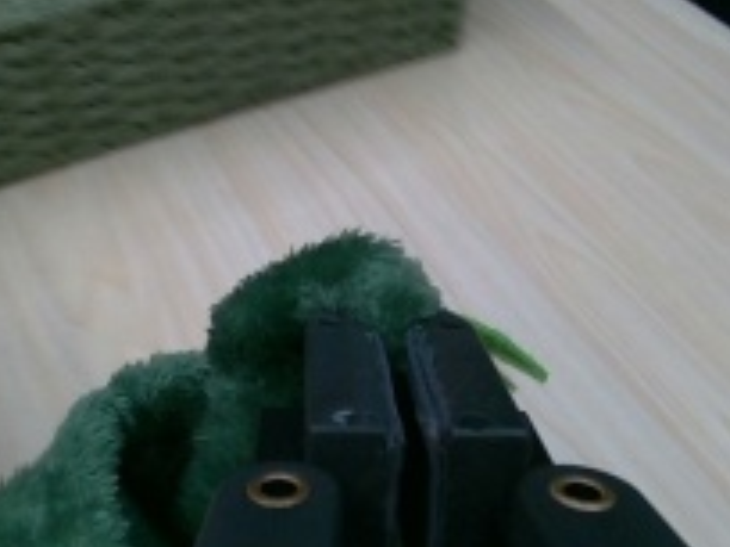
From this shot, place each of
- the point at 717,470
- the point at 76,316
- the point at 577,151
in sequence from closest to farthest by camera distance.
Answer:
the point at 717,470 < the point at 76,316 < the point at 577,151

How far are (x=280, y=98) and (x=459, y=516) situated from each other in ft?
1.07

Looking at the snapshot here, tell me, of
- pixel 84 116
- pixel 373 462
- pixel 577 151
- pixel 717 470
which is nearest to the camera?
pixel 373 462

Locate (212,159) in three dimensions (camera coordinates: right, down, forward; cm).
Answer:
(-7.0, -5.2, 35.4)

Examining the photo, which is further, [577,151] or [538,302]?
[577,151]

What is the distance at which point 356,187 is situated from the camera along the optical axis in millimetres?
345

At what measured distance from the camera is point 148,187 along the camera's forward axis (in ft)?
1.12

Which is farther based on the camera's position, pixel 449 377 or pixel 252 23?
pixel 252 23

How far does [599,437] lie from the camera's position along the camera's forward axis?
0.27 meters

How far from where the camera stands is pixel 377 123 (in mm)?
375

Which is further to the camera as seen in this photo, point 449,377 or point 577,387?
point 577,387

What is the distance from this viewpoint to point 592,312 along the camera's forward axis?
30.5cm

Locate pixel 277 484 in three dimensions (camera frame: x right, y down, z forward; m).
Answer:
(-0.008, 0.020, 0.071)

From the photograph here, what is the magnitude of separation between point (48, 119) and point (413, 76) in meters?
0.18

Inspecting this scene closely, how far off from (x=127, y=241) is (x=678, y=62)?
292 mm

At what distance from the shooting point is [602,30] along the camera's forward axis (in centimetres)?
43.2

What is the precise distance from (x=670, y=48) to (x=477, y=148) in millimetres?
136

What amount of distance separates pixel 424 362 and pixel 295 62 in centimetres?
30.3

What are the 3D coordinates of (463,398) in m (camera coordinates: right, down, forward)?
(0.010, 0.013, 0.082)

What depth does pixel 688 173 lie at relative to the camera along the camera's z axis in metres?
0.36

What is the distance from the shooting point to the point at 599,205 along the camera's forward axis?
0.34 m

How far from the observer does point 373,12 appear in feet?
1.23

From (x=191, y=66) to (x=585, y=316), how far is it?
198mm
